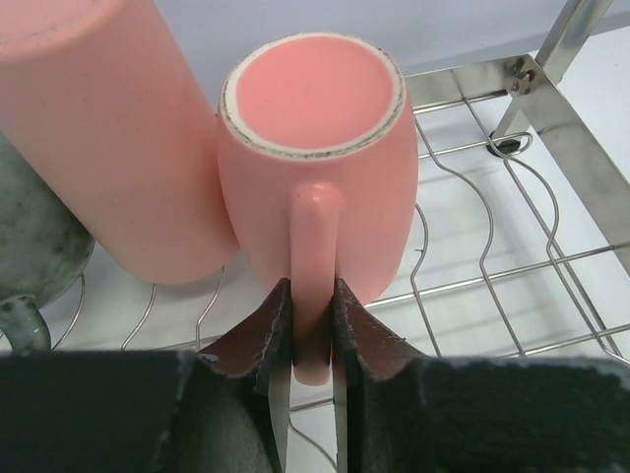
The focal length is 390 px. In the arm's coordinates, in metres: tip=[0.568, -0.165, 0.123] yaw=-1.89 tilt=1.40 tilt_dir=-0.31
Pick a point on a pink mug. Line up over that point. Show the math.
Pink mug: at (315, 149)
Where the gripper would land: (315, 287)
Error right in the image ~ 0.002 m
Error up in the image ~ 0.021 m
Image right, in the arm's axes = (cos(yaw), sin(yaw)) = (cos(-1.89), sin(-1.89)) = (-0.314, -0.949)
Image up, in the arm's axes = (-sin(yaw), cos(yaw)) = (0.949, -0.314)
Move = error right * image right + error up * image up = 0.002 * (-0.314, -0.949) + 0.021 * (0.949, -0.314) = (0.019, -0.008) m
New position = tip + move = (0.568, -0.165) + (0.019, -0.008) = (0.587, -0.173) m
Distance to move = sqrt(0.019**2 + (-0.008)**2) = 0.021 m
Lined up before the move (within 0.02 m)? 0.021 >= 0.02, so no
